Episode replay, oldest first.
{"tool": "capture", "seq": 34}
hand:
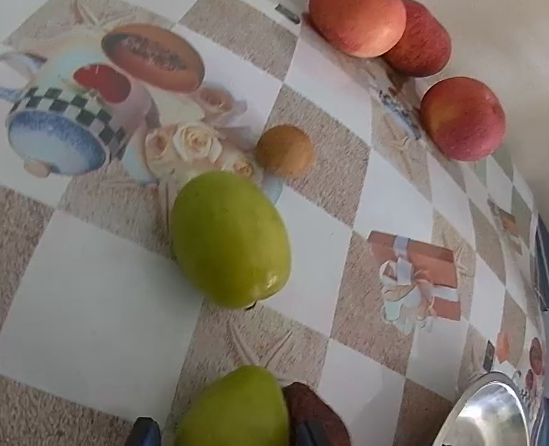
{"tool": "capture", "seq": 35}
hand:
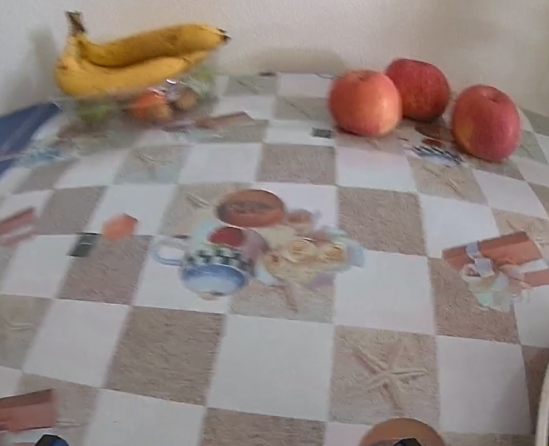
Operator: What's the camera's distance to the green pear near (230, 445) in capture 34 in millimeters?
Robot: 98 mm
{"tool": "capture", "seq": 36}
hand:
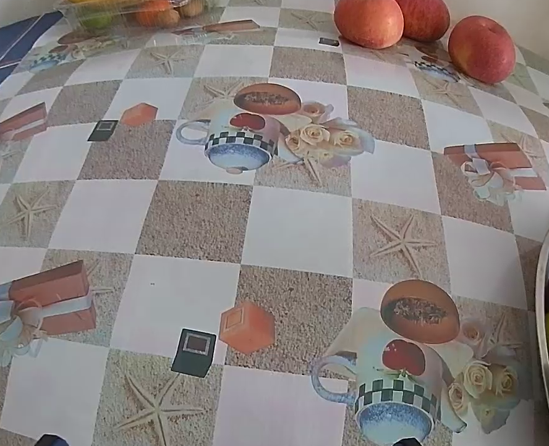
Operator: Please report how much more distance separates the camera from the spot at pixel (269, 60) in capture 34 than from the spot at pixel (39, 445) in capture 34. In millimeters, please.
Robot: 120 mm
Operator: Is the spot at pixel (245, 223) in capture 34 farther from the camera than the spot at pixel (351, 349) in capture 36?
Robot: no
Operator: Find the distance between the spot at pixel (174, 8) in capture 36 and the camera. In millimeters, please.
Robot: 383 mm
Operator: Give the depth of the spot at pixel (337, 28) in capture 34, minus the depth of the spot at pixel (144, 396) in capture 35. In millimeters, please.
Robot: 59 mm
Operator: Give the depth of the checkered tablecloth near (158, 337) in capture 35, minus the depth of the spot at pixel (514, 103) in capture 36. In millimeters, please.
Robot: -127 mm
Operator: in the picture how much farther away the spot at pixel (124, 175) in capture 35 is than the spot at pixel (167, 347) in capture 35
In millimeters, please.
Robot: 122 mm
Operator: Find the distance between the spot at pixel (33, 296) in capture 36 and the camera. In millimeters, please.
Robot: 200 mm
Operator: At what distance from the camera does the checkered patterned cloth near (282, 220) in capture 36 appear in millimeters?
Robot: 237 mm
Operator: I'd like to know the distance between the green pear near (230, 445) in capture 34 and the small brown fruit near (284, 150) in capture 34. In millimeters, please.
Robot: 119 mm
